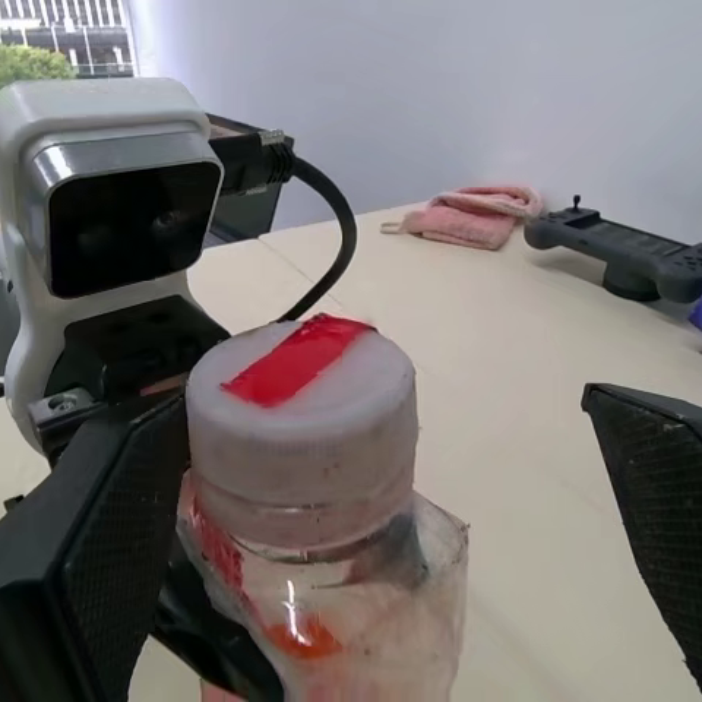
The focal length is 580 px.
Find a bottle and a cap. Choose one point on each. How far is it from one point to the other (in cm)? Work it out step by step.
Bottle: at (307, 533), depth ≈ 9.2 cm
Cap: at (302, 410), depth ≈ 8.7 cm
Offset in the image plane ≈ 2.0 cm
Depth offset = 9.2 - 8.7 = 0.5 cm
Total distance = √(offset in the image plane² + depth offset²) = √(2.0² + 0.5²) = 2.1 cm
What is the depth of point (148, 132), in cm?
13.2
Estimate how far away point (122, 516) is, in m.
0.069
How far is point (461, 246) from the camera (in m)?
0.753
